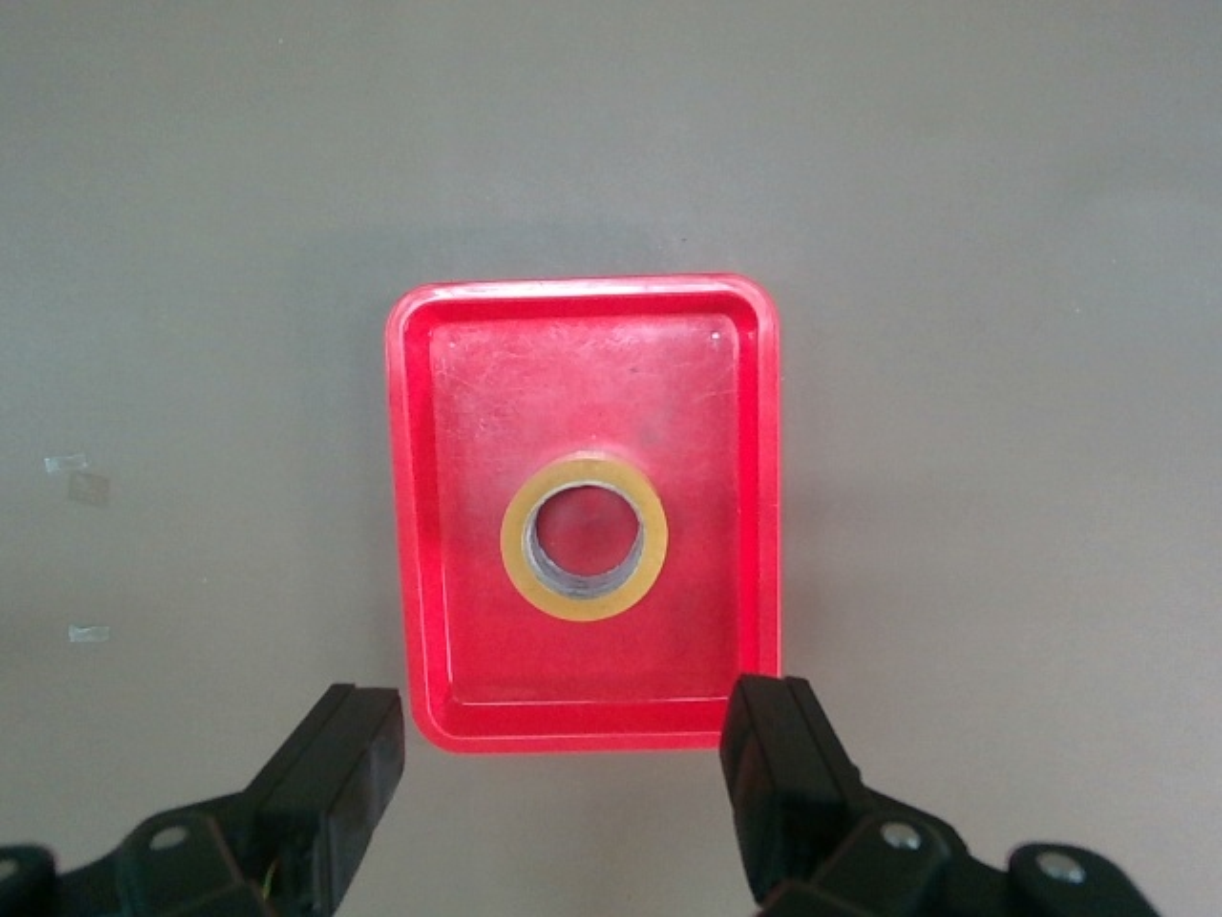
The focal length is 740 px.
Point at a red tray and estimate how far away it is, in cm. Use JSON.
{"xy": [583, 425], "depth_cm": 53.1}
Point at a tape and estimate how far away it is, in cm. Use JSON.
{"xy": [569, 597], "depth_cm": 49.8}
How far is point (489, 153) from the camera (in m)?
0.51
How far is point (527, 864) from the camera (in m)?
0.57
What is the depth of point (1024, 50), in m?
0.49
